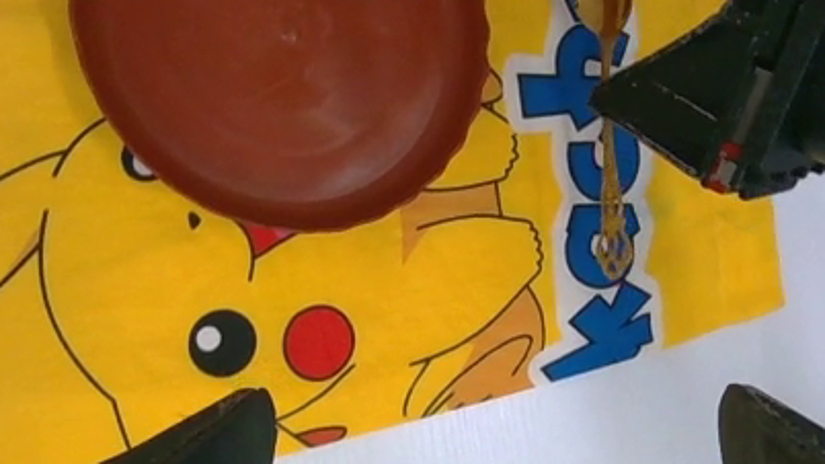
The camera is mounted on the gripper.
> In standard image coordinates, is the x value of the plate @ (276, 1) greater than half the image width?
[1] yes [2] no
[2]
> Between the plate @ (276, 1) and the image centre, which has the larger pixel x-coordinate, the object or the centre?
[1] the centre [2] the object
[1]
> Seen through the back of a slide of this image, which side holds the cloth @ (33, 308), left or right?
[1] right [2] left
[1]
